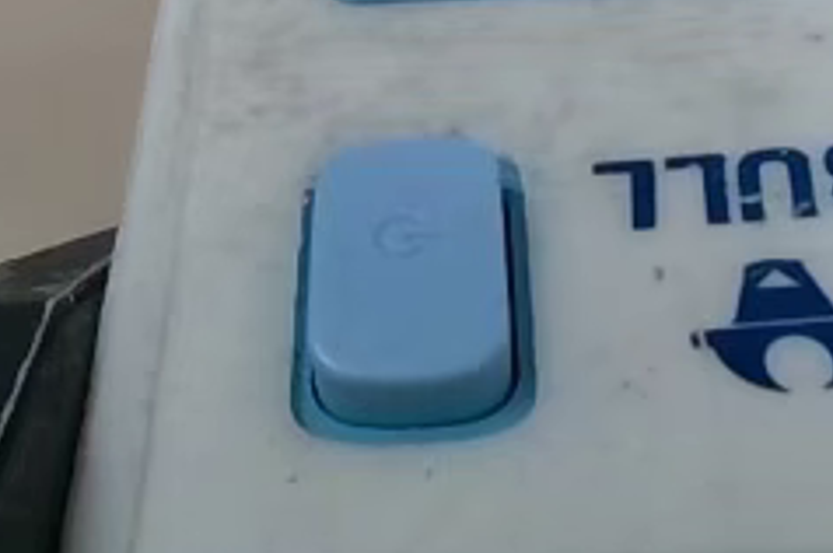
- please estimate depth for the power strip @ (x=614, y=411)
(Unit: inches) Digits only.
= 2.8
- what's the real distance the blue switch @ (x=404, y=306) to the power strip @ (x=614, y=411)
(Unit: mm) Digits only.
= 12
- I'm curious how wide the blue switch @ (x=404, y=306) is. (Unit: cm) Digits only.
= 1.1
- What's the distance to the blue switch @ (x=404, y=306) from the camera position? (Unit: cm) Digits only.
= 7.1
